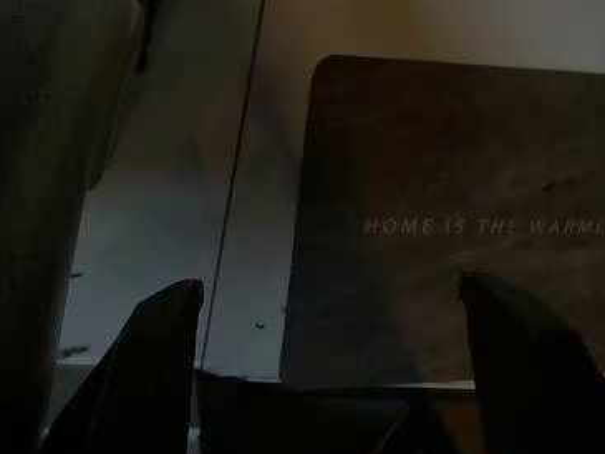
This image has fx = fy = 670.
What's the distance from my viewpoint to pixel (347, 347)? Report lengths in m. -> About 0.732 m
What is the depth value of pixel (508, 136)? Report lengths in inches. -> About 26.2 in
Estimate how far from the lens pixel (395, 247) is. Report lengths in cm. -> About 69.4 cm
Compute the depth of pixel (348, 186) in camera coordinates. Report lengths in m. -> About 0.657 m
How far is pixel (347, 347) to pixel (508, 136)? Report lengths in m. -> About 0.276 m
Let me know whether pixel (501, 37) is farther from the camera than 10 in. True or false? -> True
